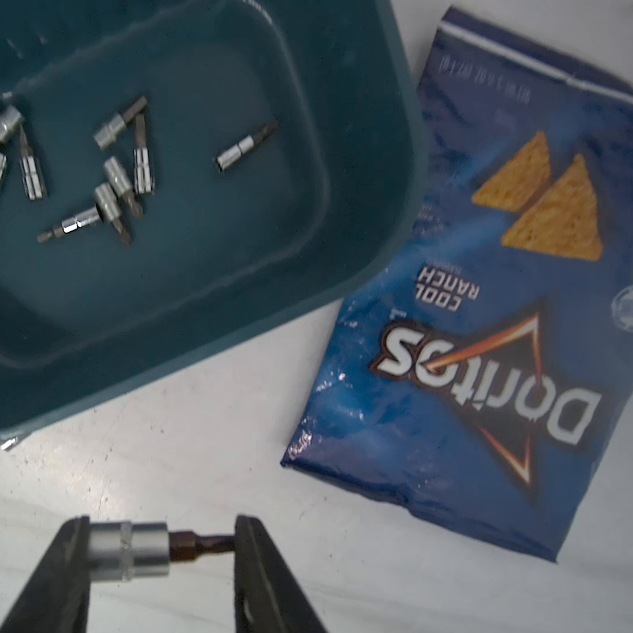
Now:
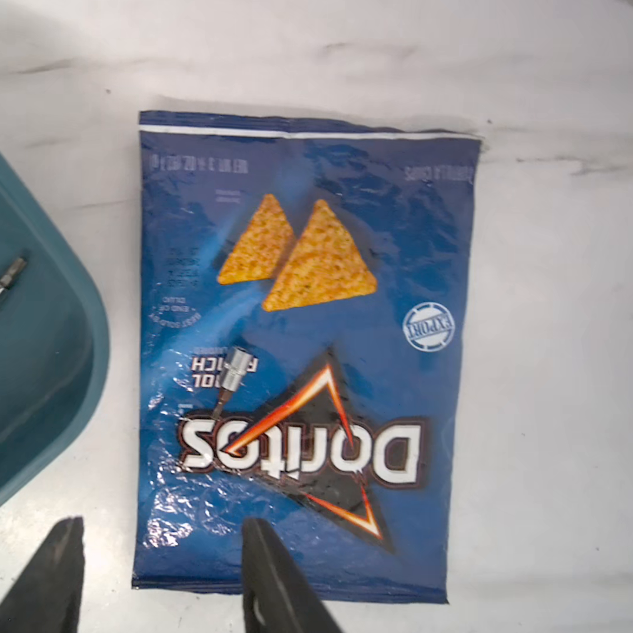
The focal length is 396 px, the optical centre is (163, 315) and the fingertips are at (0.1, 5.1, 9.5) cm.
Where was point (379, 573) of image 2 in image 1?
[510, 518]
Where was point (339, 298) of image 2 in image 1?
[564, 255]
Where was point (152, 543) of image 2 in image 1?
[317, 432]
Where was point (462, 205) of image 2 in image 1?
out of view
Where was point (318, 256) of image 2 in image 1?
[561, 208]
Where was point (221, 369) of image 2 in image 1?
[446, 288]
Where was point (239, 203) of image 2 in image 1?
[513, 130]
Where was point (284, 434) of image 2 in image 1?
[483, 365]
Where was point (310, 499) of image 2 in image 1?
[482, 433]
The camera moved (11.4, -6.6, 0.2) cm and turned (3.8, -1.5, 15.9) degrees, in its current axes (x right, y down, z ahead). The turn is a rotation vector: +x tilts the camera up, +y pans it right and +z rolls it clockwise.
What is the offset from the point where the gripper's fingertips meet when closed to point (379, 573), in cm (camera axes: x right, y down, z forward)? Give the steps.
In image 1: (510, 518)
Lens distortion: small
With the camera's turn undone = (510, 518) rotated by (-3.8, 1.5, -15.9) degrees = (588, 446)
Parallax in x = 588 - 379 = 209 px
Pixels from centre = 588 - 163 = 425 px
Depth = (focal length * move right - pixels from centre * move ahead) / parallax = (396 * 11.4 - 425 * 0.2) / 209 = (4514.4 - 85) / 209 = 4429.4 / 209 = 21.2 cm
Right of the camera ≈ 11.6 cm
Down from the camera ≈ 13.0 cm
From the fingertips = (right, down, depth) - fingertips = (11.6, 13.0, 21.2) - (0.1, 5.1, 9.5) = (11.5, 7.9, 11.7) cm
Between the fingers? no
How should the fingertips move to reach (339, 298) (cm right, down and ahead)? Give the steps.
In image 1: (564, 255)
Lens distortion: small
With the camera's turn undone = (564, 255) rotated by (-3.8, 1.5, -15.9) degrees = (549, 170)
Parallax in x = 549 - 339 = 210 px
Pixels from centre = 549 - 163 = 386 px
Depth = (focal length * move right - pixels from centre * move ahead) / parallax = (396 * 11.4 - 386 * 0.2) / 210 = (4514.4 - 77.2) / 210 = 4437.2 / 210 = 21.1 cm
Right of the camera = (x - centre x) * depth / focal length = (339 - 163) * 21.1 / 396 = 9.4 cm
Down from the camera = (y - centre y) * depth / focal length = (298 - 315) * 21.1 / 396 = -0.9 cm
From the fingertips = (right, down, depth) - fingertips = (9.4, -0.9, 21.1) - (0.1, 5.1, 9.5) = (9.3, -6.0, 11.6) cm
Between the fingers? no
